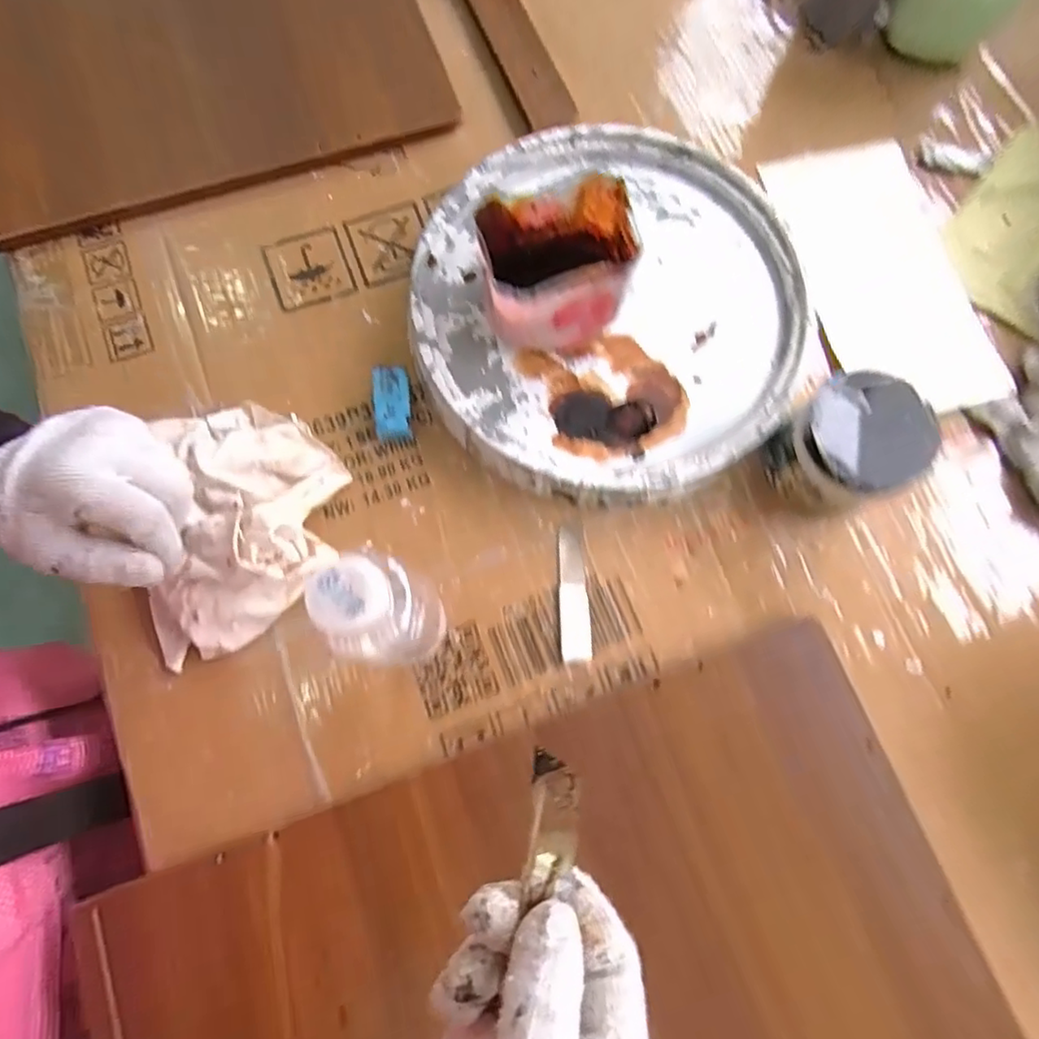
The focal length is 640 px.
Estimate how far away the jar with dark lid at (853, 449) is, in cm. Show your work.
Endpoints: (766, 443), (942, 442)
Actual size: about 11.9 cm
Size in the image = sqrt((942 - 766)^2 + (443 - 442)^2) = 176 px
Depth = focal length * actual size / size in the image = 640 * 11.9 / 176 = 43.3 cm
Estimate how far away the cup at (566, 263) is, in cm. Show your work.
Endpoints: (582, 178), (581, 351)
Actual size: about 11.9 cm
Size in the image = sqrt((582 - 581)^2 + (351 - 178)^2) = 173 px
Depth = focal length * actual size / size in the image = 640 * 11.9 / 173 = 44.0 cm
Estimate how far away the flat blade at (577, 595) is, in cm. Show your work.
Endpoints: (570, 525), (577, 664)
Actual size: about 9.9 cm
Size in the image = sqrt((577 - 570)^2 + (664 - 525)^2) = 139 px
Depth = focal length * actual size / size in the image = 640 * 9.9 / 139 = 45.6 cm
